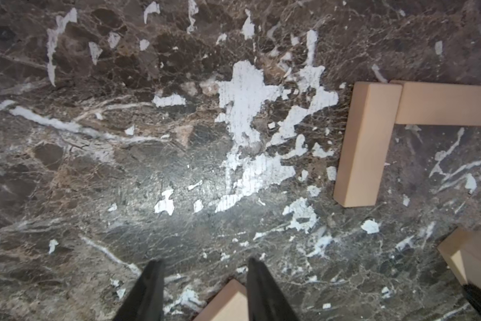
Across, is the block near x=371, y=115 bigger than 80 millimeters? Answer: no
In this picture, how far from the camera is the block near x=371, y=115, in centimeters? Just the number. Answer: 18.4
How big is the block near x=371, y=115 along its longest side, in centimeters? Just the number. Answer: 8.9
